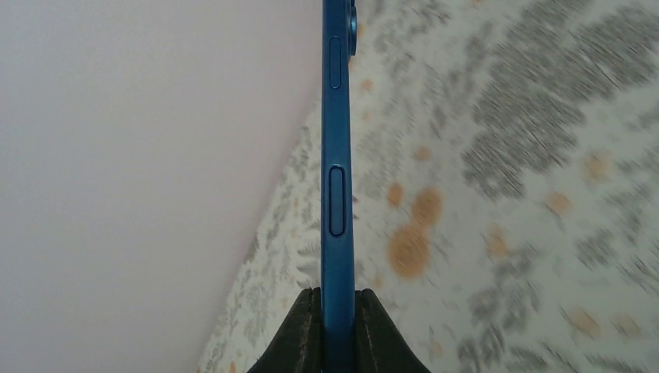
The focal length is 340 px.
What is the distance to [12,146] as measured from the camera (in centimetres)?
34.2

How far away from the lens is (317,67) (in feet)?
1.530

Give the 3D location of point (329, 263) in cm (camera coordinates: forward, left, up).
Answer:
(7.8, 0.0, -1.8)

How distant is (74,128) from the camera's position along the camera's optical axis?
0.361 m

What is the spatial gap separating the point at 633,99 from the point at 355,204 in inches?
9.18

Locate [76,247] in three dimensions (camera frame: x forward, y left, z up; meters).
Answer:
(0.416, 0.318, -0.077)

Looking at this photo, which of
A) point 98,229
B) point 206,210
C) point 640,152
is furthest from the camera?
point 206,210

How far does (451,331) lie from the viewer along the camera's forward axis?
0.796 feet

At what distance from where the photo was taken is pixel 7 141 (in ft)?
1.112

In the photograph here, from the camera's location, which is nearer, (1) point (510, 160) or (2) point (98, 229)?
(1) point (510, 160)

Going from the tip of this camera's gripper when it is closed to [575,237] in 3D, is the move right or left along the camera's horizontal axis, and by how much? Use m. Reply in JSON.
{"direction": "right", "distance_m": 0.142}

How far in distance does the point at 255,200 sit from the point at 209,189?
0.073 meters

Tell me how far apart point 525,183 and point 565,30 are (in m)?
0.108

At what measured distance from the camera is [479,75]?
27.2cm

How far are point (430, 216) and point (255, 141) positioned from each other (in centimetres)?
28.2

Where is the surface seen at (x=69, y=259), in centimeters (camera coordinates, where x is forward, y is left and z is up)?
(41.9, 32.9, -9.4)

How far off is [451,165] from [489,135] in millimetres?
37

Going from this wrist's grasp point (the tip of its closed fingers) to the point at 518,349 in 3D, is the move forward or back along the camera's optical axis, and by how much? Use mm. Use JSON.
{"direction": "forward", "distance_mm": 111}

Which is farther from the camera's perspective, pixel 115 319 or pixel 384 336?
pixel 115 319

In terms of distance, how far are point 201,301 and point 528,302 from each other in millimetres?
493

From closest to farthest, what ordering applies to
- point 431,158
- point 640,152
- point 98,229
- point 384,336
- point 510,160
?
point 384,336 → point 640,152 → point 510,160 → point 431,158 → point 98,229

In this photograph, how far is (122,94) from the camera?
0.368 m

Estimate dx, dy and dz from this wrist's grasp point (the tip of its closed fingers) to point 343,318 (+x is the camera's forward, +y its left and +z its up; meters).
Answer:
(-0.023, -0.001, 0.006)

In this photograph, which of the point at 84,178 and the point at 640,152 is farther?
the point at 84,178

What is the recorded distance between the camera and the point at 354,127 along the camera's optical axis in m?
0.388

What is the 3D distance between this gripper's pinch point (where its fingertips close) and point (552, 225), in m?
0.176

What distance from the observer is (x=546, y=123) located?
0.223m
